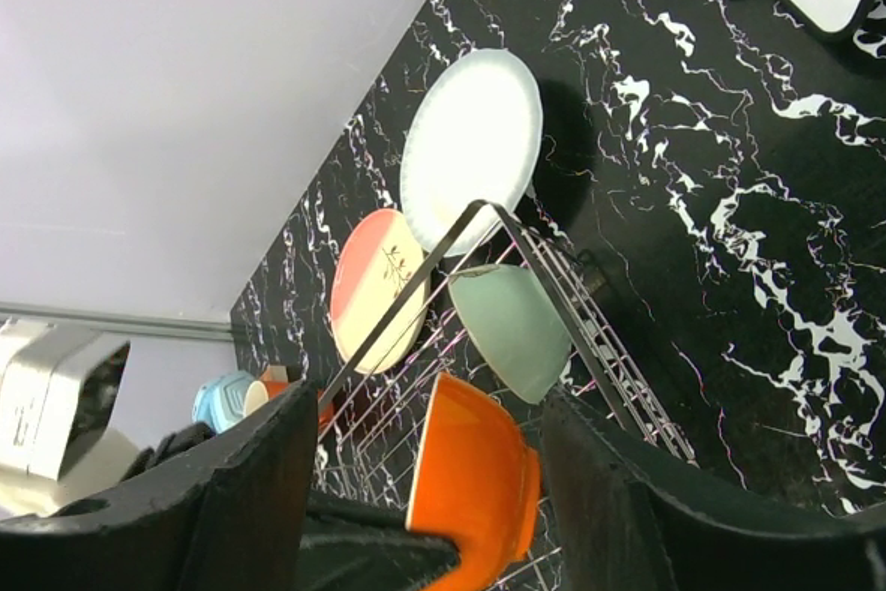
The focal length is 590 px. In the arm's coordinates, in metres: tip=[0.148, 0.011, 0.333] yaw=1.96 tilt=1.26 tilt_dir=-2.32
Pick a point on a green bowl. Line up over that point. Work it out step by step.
Green bowl: at (513, 327)
Spot straight below the gripper: (861, 413)
Gap right in the image ≈ -0.165 m
Gap up in the image ≈ 0.062 m
Image right, in the arm's axes = (cos(yaw), sin(yaw)) = (cos(1.96), sin(1.96)) = (-0.379, 0.925)
Image up, in the arm's axes = (-sin(yaw), cos(yaw)) = (-0.925, -0.379)
Move = gap right × image right + gap up × image up = -0.165 × (-0.379, 0.925) + 0.062 × (-0.925, -0.379) = (0.005, -0.176) m
Target = tip + move = (0.148, 0.011) + (0.005, -0.176) = (0.153, -0.165) m
Length of the move = √(0.005² + (-0.176)²) = 0.176 m
Lined up before the move (within 0.02 m)? 0.176 ≥ 0.02, so no
